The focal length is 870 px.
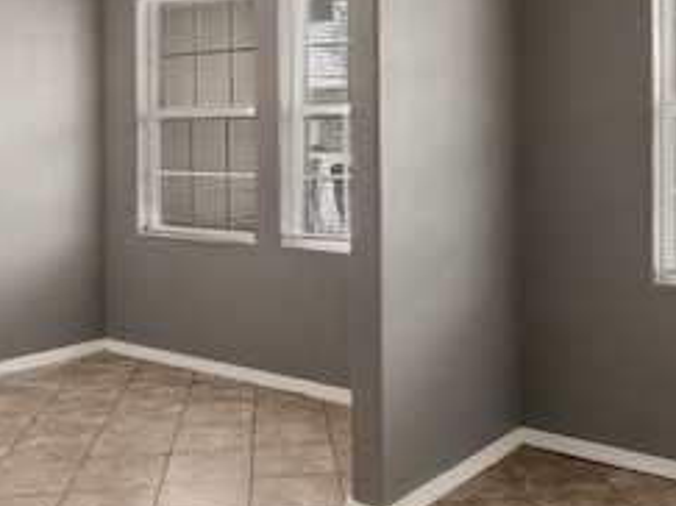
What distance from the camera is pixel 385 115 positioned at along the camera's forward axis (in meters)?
2.85

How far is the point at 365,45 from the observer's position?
282cm

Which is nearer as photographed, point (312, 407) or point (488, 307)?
point (488, 307)

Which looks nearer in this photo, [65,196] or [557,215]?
[557,215]

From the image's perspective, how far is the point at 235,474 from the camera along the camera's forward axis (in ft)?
11.5

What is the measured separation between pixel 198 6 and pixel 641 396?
10.4 ft

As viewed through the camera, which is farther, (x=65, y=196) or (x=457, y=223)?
(x=65, y=196)

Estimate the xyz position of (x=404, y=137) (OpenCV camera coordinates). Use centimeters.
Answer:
(24, -40, 295)

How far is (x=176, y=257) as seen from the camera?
5041mm

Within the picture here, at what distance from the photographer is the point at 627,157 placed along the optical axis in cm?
324

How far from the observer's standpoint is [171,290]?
16.7ft

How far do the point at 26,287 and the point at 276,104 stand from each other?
5.96 ft

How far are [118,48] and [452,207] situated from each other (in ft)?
9.40

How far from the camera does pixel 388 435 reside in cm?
296

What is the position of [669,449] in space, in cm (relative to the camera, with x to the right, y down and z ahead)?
(126, 73, 326)

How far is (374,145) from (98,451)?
184cm

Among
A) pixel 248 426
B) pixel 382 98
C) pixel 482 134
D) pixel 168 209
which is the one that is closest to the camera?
pixel 382 98

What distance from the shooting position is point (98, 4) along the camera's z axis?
208 inches

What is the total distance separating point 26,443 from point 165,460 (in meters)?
0.67

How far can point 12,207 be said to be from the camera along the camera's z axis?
5022mm

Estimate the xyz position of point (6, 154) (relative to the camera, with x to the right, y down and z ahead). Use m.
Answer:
(-1.78, -0.56, 4.97)

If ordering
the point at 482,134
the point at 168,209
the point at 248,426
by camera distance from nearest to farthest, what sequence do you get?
the point at 482,134 < the point at 248,426 < the point at 168,209

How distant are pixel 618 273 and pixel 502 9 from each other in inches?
45.3
